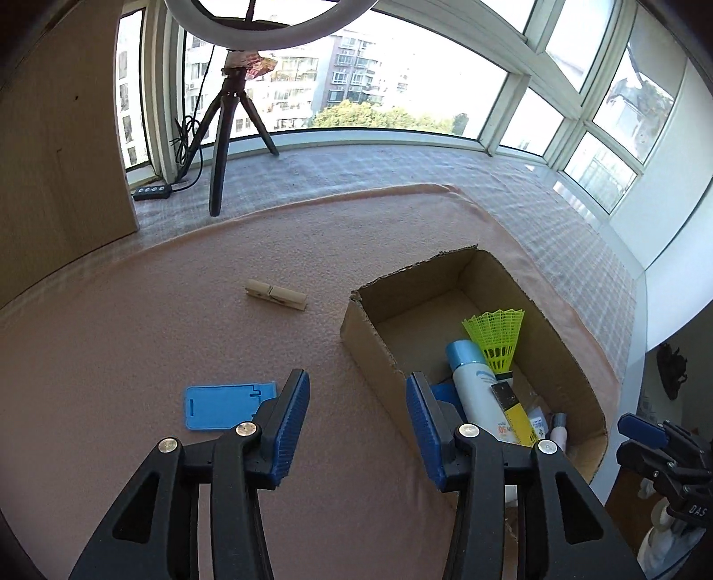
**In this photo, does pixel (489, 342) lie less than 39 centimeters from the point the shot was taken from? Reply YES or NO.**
YES.

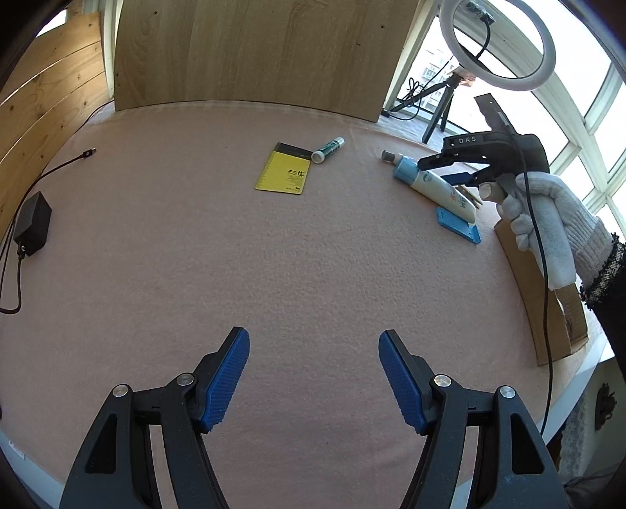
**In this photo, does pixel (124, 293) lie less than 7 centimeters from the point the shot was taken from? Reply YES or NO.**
NO.

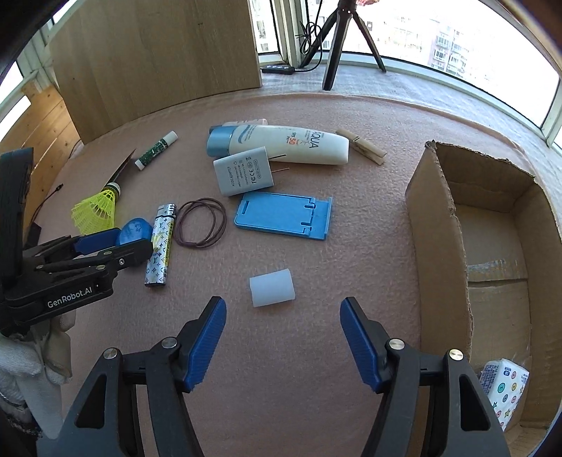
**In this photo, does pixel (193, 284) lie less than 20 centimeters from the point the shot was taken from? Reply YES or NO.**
YES.

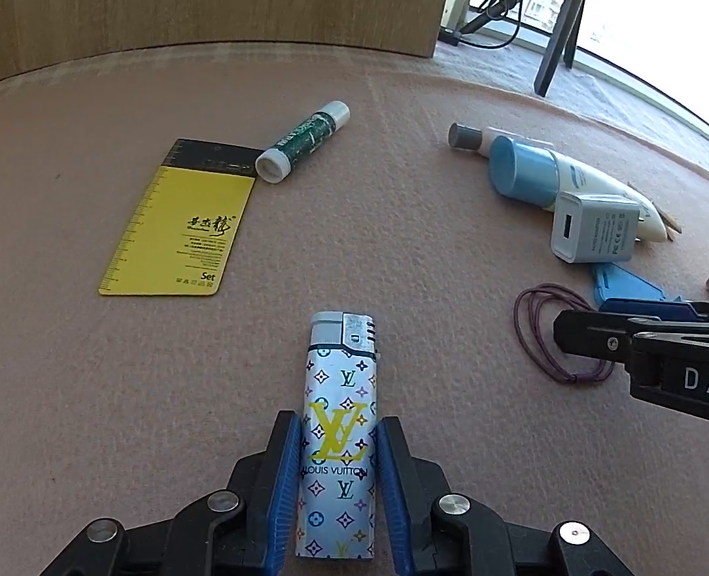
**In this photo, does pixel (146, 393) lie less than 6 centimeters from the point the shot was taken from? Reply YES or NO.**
NO.

